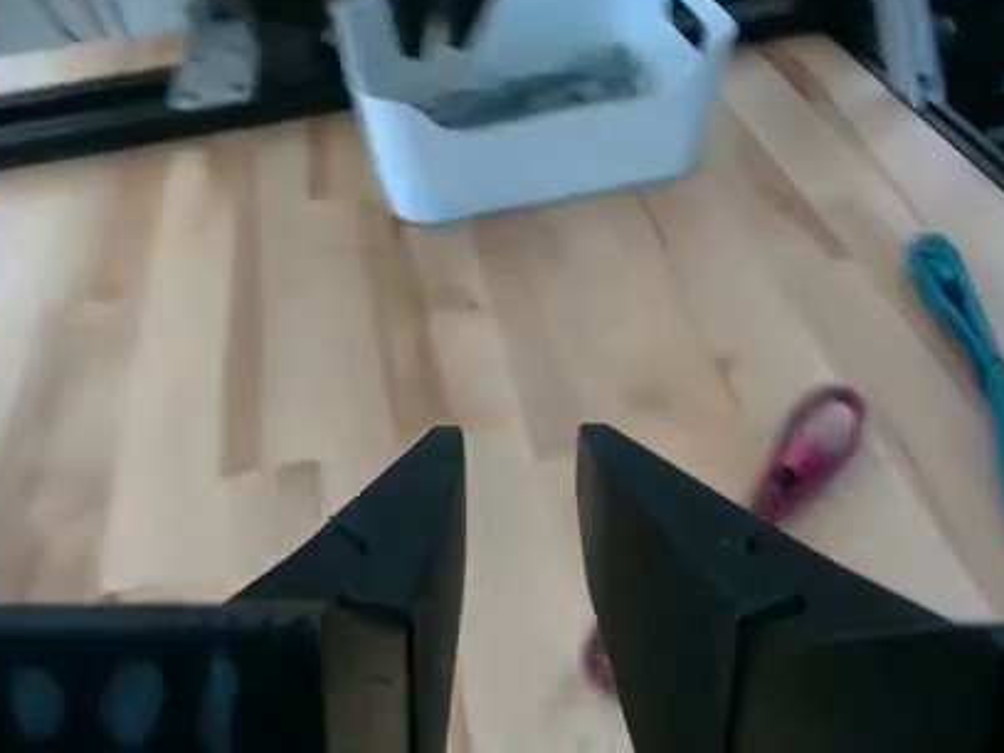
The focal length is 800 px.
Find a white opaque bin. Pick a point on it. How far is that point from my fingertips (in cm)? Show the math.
Where the fingertips would meet: at (520, 455), depth: about 11.0 cm
White opaque bin: at (583, 1), depth: about 52.2 cm
Forward = object depth - fingertip depth = 52.2 - 11.0 = 41.2 cm
Right of the fingertips: about 8.0 cm
Down from the fingertips: about -22.5 cm
Straight-line distance = sqrt(forward^2 + right^2 + down^2) = sqrt(41.2^2 + 8.0^2 + (-22.5)^2) = 47.6 cm
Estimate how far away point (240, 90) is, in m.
0.54
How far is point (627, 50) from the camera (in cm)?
53.0
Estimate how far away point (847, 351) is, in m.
0.35
